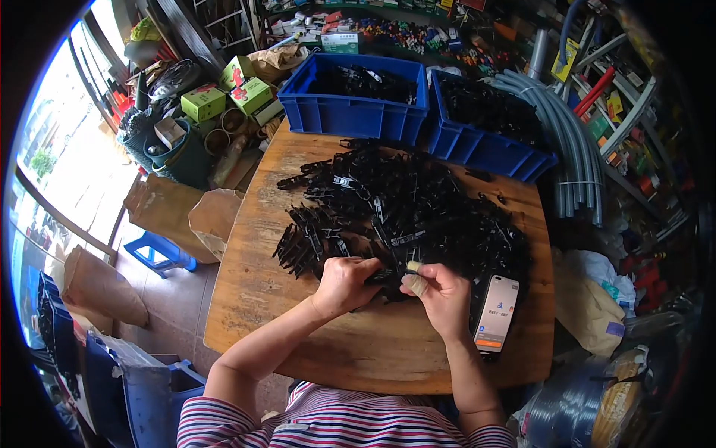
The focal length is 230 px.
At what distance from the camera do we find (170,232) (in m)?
0.74

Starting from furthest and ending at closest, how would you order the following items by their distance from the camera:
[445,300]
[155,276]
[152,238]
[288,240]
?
1. [155,276]
2. [152,238]
3. [288,240]
4. [445,300]

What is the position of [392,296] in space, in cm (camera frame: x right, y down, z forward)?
(5.5, 11.0, 38.2)

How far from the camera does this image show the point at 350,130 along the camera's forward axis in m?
0.52

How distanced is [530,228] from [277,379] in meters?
1.21

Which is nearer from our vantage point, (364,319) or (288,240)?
(364,319)

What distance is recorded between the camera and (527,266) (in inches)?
15.79

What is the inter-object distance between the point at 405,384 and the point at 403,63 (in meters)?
0.76

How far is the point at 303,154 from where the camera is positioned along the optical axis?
1.672 feet

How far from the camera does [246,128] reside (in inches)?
46.41

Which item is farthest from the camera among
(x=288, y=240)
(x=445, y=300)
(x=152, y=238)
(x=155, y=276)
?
(x=155, y=276)

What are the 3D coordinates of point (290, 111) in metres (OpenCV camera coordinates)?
(-0.169, -0.290, 0.473)

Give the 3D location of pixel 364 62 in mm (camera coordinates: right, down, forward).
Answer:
(11, -493, 527)

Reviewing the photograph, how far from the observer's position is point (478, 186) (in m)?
0.49

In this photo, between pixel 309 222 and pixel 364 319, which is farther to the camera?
pixel 309 222

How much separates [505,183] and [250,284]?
0.64 metres

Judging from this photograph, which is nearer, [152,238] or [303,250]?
[303,250]

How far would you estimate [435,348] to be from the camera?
0.35 meters

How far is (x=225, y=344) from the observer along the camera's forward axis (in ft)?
1.08

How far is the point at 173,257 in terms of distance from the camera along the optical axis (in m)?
0.94

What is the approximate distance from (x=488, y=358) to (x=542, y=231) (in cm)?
35.3

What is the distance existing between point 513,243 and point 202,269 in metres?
1.51

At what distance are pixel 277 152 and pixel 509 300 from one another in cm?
60.2
